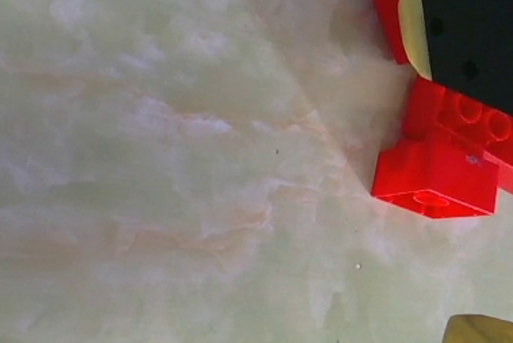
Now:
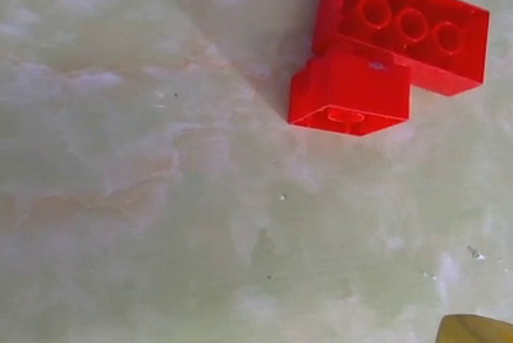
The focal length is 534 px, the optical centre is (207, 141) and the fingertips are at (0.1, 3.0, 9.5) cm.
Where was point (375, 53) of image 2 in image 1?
[468, 146]
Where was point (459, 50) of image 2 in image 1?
out of view
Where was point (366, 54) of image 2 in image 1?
[461, 147]
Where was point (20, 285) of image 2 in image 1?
[113, 314]
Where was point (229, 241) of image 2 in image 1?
[306, 301]
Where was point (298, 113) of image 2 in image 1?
[386, 189]
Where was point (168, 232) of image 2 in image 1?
[253, 283]
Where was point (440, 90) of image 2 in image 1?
[511, 188]
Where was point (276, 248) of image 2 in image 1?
[347, 314]
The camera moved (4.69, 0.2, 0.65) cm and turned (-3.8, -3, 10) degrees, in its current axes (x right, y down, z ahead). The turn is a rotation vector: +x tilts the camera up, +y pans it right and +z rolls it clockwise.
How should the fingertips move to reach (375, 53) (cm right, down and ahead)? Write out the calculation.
Match in image 1: (468, 146)
Lens distortion: small
Without the rotation = (468, 146) rotated by (3.8, 3, -10) degrees = (498, 61)
Disparity in x = 498 - 375 = 123 px
Pixels from centre = 498 - 207 = 291 px
Depth = (focal length * move right - pixels from centre * move ahead) / disparity = (534 * 4.69 - 291 * 0.65) / 123 = (2504.46 - 189.15) / 123 = 2315.31 / 123 = 18.8 cm
Right of the camera = (x - centre x) * depth / focal length = (375 - 207) * 18.8 / 534 = 5.9 cm
Down from the camera = (y - centre y) * depth / focal length = (53 - 141) * 18.8 / 534 = -3.1 cm
Offset = (right, down, depth) - fingertips = (5.9, -3.1, 18.8) - (0.1, 3.0, 9.5) = (5.8, -6.1, 9.3) cm
Is that point where the fingertips would close? no
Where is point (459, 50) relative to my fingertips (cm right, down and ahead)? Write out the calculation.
Match in image 1: out of view, so can't triangulate
Estimated depth ~ 20.1 cm
Right of the camera = (x - centre x) * depth / focal length = (459 - 207) * 20.1 / 534 = 9.5 cm
Down from the camera = (y - centre y) * depth / focal length = (50 - 141) * 20.1 / 534 = -3.4 cm
Offset = (right, down, depth) - fingertips = (9.5, -3.4, 20.1) - (0.1, 3.0, 9.5) = (9.4, -6.4, 10.6) cm
Is that point where the fingertips would close? no
